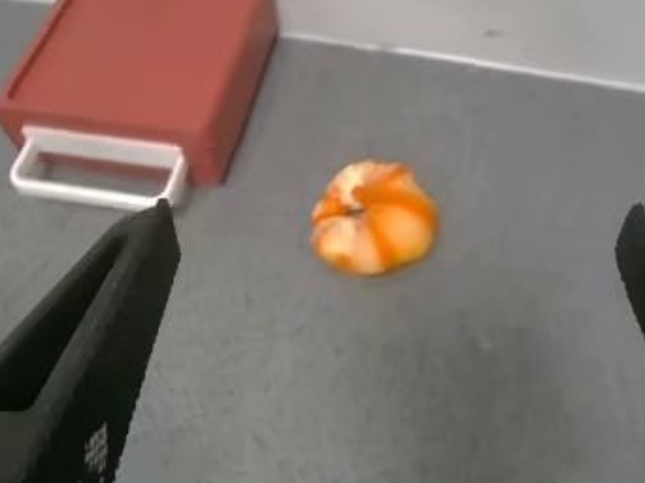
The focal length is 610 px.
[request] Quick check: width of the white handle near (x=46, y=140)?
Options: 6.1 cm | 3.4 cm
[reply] 6.1 cm
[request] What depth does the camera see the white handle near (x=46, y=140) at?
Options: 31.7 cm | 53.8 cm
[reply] 53.8 cm
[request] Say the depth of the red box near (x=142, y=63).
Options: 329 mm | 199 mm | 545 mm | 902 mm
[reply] 545 mm
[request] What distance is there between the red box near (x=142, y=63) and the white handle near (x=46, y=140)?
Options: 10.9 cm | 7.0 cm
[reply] 10.9 cm
